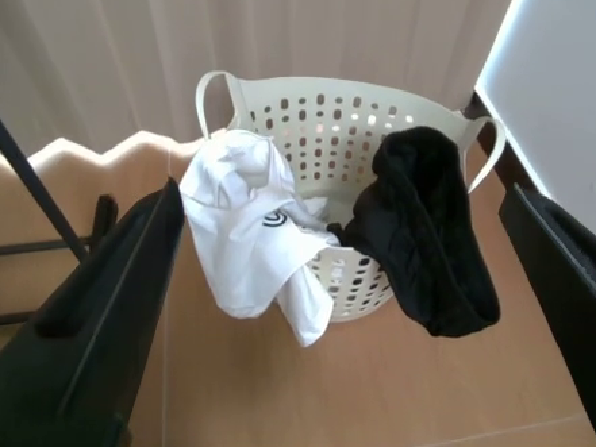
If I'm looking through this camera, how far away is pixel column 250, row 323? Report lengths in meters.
0.857 meters
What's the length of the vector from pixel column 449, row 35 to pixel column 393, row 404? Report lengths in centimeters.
82.3 centimeters
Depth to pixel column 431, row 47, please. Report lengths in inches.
40.9 inches
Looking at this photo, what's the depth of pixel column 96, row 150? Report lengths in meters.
1.090 meters
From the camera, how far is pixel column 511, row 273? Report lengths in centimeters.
93.6 centimeters
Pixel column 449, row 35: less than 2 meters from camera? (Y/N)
Y
